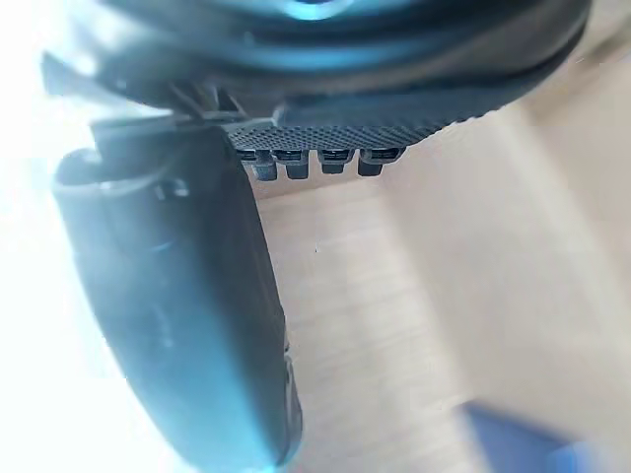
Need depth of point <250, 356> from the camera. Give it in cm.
6.5

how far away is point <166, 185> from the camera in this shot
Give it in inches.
1.8

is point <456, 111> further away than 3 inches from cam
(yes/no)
no

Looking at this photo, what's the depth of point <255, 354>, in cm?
6.6

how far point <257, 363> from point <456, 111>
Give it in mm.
68

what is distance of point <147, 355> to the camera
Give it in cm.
5.7

